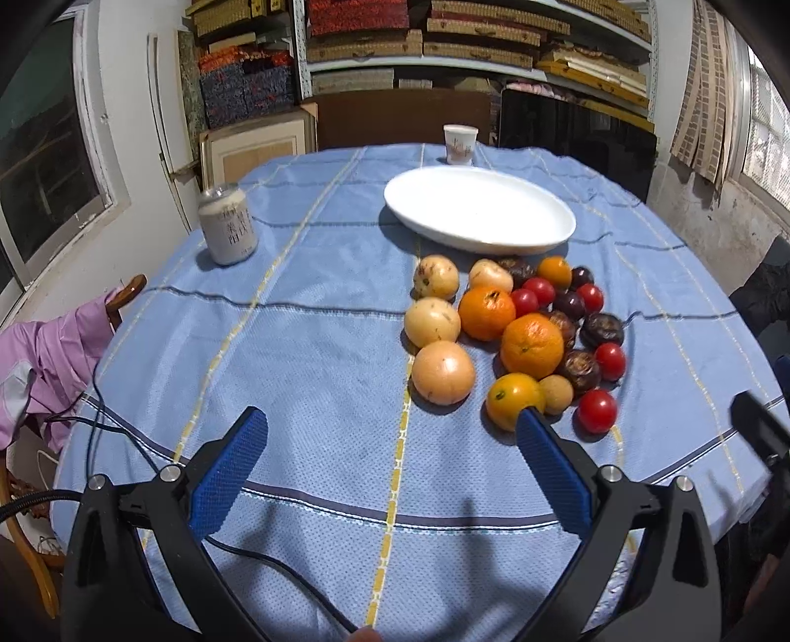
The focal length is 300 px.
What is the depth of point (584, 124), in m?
1.01
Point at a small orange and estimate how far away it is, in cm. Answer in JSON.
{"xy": [487, 310], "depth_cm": 21.4}
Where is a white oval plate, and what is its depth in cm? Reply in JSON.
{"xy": [478, 210], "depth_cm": 39.2}
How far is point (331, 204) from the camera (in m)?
0.43
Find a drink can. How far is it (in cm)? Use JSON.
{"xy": [231, 239], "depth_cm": 30.9}
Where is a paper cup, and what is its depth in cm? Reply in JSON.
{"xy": [459, 137], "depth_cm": 51.6}
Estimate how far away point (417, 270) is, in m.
0.26
